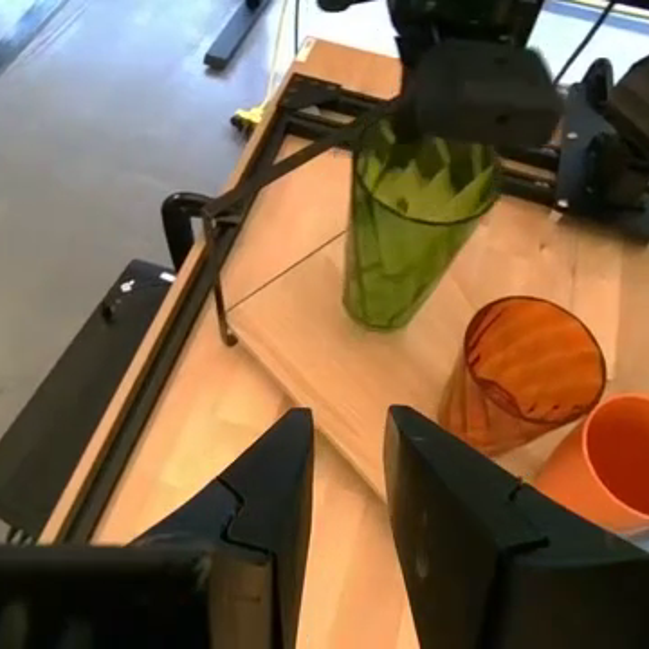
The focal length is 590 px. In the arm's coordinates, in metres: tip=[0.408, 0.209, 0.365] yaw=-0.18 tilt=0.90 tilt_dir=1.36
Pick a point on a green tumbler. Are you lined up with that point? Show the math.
Green tumbler: at (406, 235)
Where the gripper would land if it went straight down: (293, 625)
Offset right in the image ≈ 0.066 m
Offset up in the image ≈ 0.203 m
Image right, in the arm's axes = (cos(yaw), sin(yaw)) = (cos(-0.18), sin(-0.18)) = (0.984, -0.179)
Image up, in the arm's axes = (-sin(yaw), cos(yaw)) = (0.179, 0.984)
Move = offset right × image right + offset up × image up = 0.066 × (0.984, -0.179) + 0.203 × (0.179, 0.984) = (0.101, 0.188) m
Goal = tip + move = (0.408, 0.209) + (0.101, 0.188) = (0.509, 0.397) m
Length of the move = √(0.101² + 0.188²) = 0.213 m
Lined up (within 0.02 m)? 0.213 ≥ 0.02, so no
